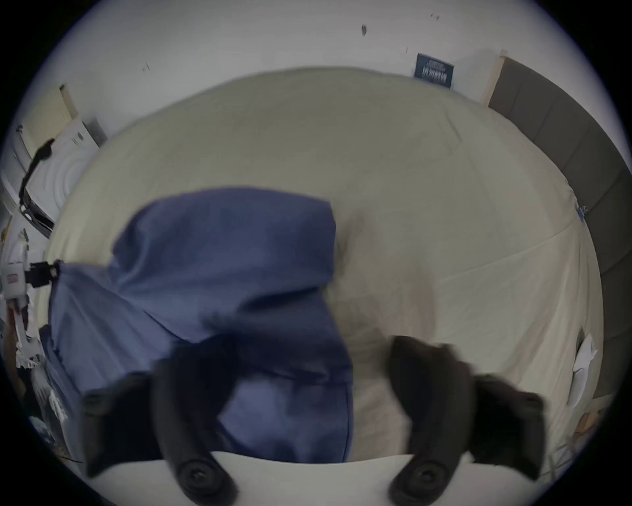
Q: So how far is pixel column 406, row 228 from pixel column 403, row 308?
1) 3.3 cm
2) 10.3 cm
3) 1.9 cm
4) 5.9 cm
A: 4)
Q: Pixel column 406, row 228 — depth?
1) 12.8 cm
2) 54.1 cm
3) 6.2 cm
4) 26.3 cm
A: 1)
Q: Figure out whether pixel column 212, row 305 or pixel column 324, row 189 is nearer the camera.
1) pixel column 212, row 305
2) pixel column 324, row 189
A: 1)
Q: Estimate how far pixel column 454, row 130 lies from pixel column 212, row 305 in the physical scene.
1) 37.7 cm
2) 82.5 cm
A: 1)
